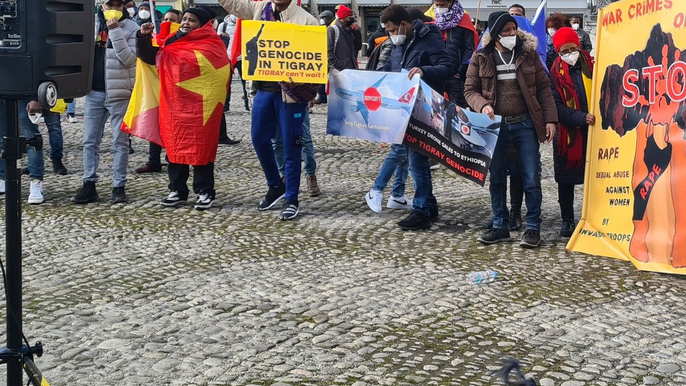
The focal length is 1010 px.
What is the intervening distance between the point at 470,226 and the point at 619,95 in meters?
1.84

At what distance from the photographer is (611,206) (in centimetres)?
720

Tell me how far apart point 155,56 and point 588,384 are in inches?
242

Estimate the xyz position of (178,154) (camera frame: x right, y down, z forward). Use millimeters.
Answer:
(-1486, -357, 9346)

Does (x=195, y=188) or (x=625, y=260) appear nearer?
(x=625, y=260)

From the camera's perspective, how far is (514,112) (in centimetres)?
769

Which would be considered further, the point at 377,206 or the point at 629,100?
the point at 377,206

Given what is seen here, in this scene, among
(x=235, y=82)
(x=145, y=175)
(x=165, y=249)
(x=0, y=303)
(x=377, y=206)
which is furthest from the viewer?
(x=235, y=82)

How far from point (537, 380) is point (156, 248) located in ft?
12.7

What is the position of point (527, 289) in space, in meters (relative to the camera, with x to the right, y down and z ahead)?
(1.15, 0.60, 6.26)

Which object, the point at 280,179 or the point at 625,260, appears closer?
the point at 625,260

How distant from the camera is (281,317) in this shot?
5656mm

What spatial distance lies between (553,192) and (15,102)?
719cm

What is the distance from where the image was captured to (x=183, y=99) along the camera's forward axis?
9.30m

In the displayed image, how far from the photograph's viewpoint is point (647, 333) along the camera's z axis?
207 inches

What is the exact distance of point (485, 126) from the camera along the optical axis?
26.0ft

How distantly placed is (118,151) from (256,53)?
1986 millimetres

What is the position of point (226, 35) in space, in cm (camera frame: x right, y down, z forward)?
(-208, -284, 1825)

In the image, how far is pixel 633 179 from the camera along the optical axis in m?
6.98

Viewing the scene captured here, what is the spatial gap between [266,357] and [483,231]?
358 centimetres

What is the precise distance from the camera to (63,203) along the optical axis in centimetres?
968

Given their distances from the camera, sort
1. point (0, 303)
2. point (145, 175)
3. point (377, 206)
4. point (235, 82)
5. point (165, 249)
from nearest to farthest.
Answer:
point (0, 303)
point (165, 249)
point (377, 206)
point (145, 175)
point (235, 82)

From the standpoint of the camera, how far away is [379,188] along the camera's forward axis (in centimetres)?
907
